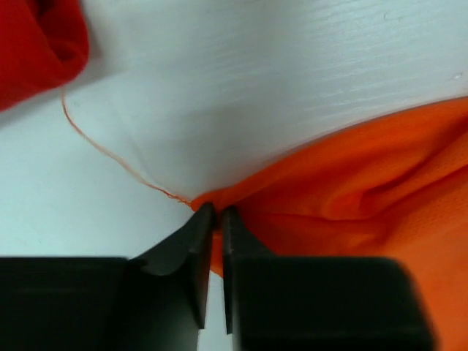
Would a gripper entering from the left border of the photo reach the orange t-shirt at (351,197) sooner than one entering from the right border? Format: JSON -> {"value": "no"}
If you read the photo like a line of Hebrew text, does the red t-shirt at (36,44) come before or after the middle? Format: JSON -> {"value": "after"}
